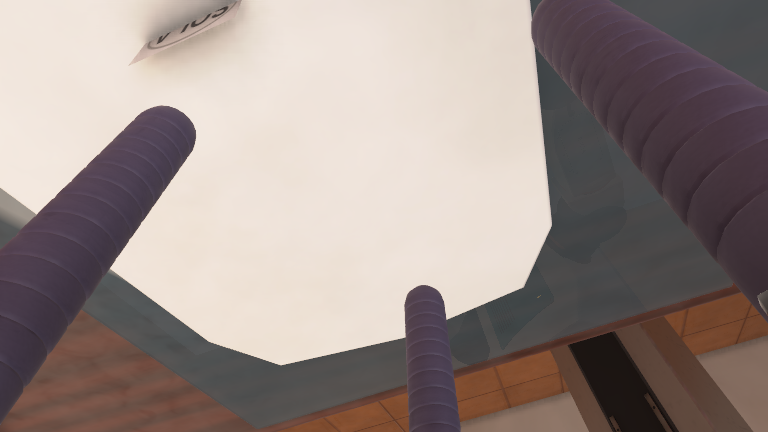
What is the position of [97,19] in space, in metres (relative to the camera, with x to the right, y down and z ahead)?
(-0.124, -0.085, 0.178)

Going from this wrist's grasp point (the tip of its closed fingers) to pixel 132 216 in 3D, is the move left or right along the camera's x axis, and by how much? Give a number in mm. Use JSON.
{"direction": "left", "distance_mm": 56}

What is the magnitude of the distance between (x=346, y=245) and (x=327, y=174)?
64 mm

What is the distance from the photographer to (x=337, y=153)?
241 mm

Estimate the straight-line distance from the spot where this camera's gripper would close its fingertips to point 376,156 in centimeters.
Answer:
10.8

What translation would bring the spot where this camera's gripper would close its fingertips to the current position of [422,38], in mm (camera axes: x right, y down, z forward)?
(20, -71, 63)

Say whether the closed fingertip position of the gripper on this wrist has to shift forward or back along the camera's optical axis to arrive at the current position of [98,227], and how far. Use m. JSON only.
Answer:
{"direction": "back", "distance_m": 0.056}

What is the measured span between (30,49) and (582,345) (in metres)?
1.083

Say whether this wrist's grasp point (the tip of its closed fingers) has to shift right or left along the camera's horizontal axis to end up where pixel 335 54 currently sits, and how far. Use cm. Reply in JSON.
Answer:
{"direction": "left", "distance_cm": 2.3}

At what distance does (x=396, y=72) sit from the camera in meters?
0.213

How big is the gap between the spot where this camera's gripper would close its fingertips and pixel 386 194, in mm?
128

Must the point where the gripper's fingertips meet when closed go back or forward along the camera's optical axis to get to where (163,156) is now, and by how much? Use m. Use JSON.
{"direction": "back", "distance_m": 0.032}

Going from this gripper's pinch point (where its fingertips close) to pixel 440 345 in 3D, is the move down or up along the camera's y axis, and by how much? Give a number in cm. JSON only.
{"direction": "down", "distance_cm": 6.4}

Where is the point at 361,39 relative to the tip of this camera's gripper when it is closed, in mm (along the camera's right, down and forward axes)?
(-10, -68, 59)

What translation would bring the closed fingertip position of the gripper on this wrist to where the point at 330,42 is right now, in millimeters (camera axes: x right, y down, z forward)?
(-25, -67, 58)

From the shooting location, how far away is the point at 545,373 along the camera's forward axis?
208.6 centimetres

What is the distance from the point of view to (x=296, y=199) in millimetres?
260

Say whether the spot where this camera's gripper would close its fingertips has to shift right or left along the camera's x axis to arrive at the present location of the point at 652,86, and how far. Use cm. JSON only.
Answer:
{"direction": "right", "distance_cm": 4.0}

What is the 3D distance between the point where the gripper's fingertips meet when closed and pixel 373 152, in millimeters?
106

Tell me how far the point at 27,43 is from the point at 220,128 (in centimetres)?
8.5
